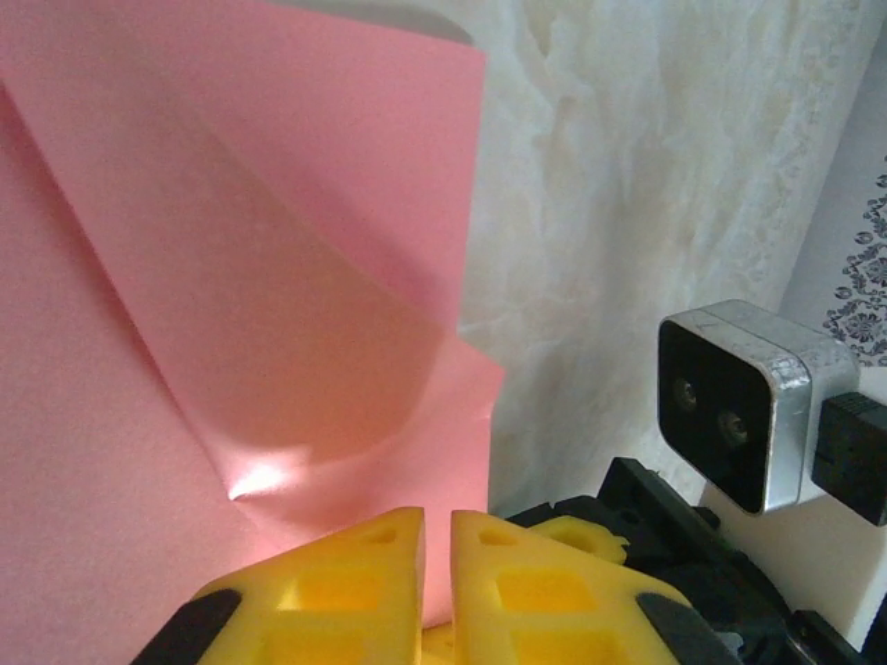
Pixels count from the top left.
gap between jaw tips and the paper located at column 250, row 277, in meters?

0.054 metres

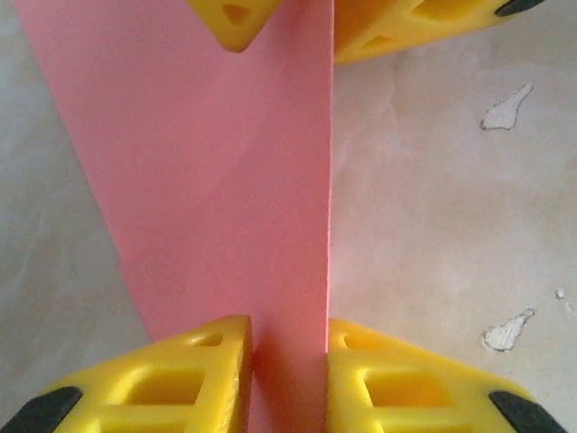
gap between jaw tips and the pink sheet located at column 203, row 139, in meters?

0.053 metres

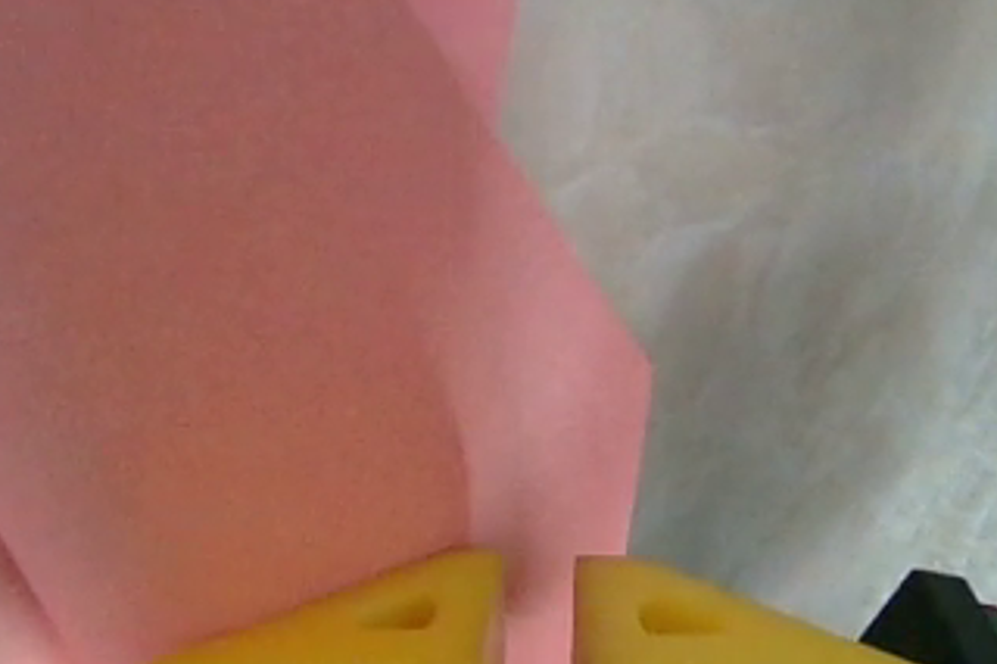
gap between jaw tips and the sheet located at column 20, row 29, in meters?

0.057 metres

